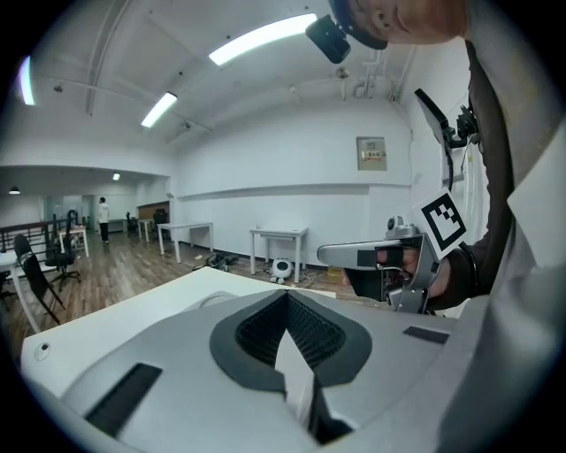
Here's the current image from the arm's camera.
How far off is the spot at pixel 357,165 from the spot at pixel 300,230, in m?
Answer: 1.310m
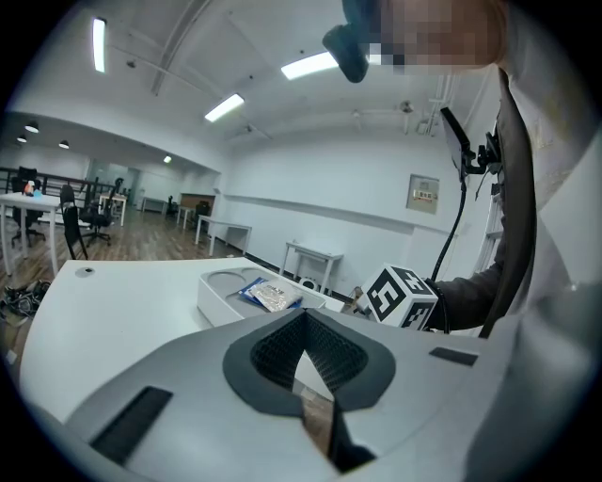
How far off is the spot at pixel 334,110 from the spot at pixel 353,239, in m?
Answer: 2.220m
